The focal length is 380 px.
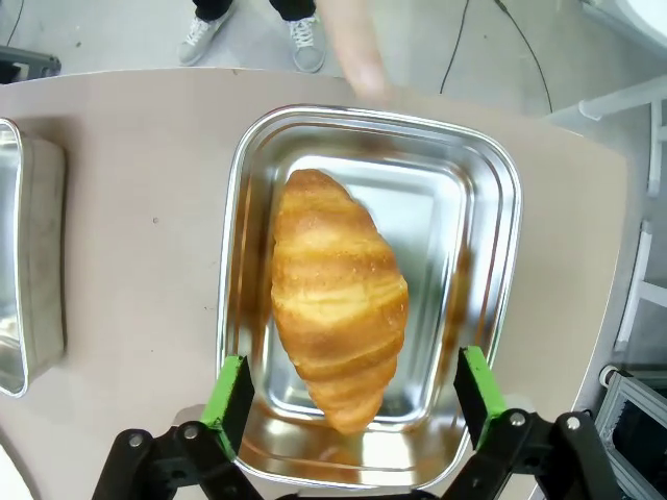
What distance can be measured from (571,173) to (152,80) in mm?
270

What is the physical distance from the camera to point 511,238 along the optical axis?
0.152m

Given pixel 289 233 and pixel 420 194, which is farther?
pixel 420 194

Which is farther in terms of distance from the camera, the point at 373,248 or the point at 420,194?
the point at 420,194

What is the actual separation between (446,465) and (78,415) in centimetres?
27.8

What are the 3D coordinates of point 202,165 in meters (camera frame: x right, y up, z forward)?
(-0.077, 0.054, 0.207)

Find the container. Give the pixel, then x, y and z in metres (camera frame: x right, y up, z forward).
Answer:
[500, 261], at (0.075, -0.002, 0.159)

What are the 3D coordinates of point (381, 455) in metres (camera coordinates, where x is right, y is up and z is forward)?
(0.028, -0.117, 0.200)

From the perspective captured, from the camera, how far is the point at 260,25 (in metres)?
1.017

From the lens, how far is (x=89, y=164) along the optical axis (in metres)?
0.209

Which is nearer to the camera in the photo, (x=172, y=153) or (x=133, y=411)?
(x=172, y=153)

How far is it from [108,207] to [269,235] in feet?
0.372

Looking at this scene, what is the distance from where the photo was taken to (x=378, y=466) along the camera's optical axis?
19.2 cm

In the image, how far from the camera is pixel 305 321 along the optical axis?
0.154 metres

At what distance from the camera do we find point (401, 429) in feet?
0.723

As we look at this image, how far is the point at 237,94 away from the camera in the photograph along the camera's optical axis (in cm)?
20.1

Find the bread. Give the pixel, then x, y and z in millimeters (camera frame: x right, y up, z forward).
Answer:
[336,308], at (1, -21, 153)

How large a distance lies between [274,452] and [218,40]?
1.208 m

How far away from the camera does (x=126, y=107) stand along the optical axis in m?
0.203
